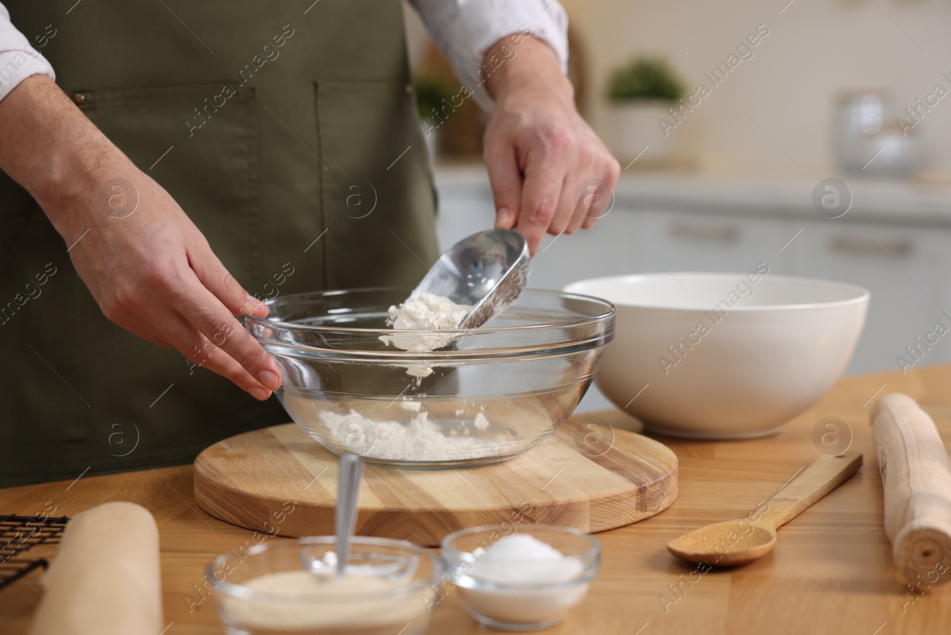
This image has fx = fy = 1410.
the white ceramic bowl near 725,347 observed depth ... 1.015 m
camera distance the metal flour scoop near 480,274 minus the wooden spoon near 764,516 ... 0.172 m
which nearer the spot at pixel 533,396 vs the spot at pixel 59,307 ... The spot at pixel 533,396
nearer the camera, the glass mixing bowl near 433,385 or the spot at pixel 397,267 ... The glass mixing bowl near 433,385
the spot at pixel 289,0 depth estimate ... 1.143 m
